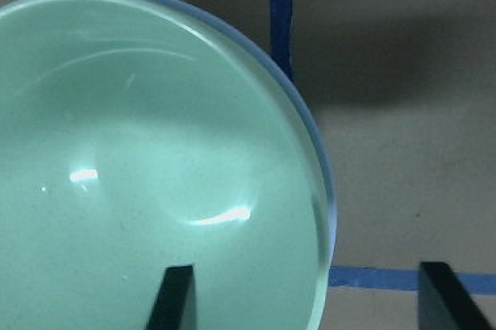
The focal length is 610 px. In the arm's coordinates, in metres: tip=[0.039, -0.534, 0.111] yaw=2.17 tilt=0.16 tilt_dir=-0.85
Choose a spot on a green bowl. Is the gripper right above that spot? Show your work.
Green bowl: pixel (105, 140)
Spot straight below the gripper: (315, 239)
Error right in the image ≈ -0.097 m
Error up in the image ≈ 0.018 m
Image right, in the arm's axes = (cos(yaw), sin(yaw)) = (cos(2.17), sin(2.17)) = (-0.564, 0.826)
Image up, in the arm's axes = (-sin(yaw), cos(yaw)) = (-0.826, -0.564)
Move = error right · image right + error up · image up = -0.097 · (-0.564, 0.826) + 0.018 · (-0.826, -0.564) = (0.040, -0.090) m
Goal = tip + move = (0.039, -0.534) + (0.040, -0.090) = (0.079, -0.624) m
Length of the move = √(0.040² + (-0.090)²) = 0.098 m
Lined up (within 0.02 m)? 0.098 ≥ 0.02, so no
